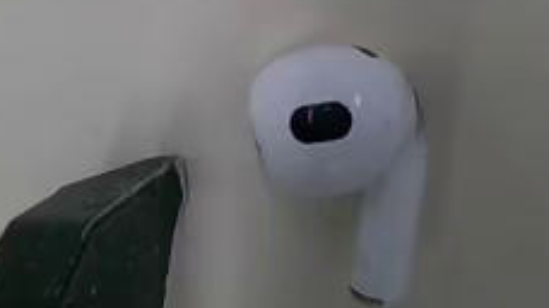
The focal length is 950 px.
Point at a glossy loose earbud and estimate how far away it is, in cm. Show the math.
Position in the image: (333, 128)
Endpoints: (288, 190), (428, 155)
Size in the image = sqrt((428 - 288)^2 + (190 - 155)^2) = 144 px
Actual size ≈ 1.6 cm
Depth = focal length * actual size / size in the image = 950 * 1.6 / 144 = 10.6 cm
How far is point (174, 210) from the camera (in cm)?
10.4
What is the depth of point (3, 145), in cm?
10.4
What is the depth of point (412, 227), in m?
0.105
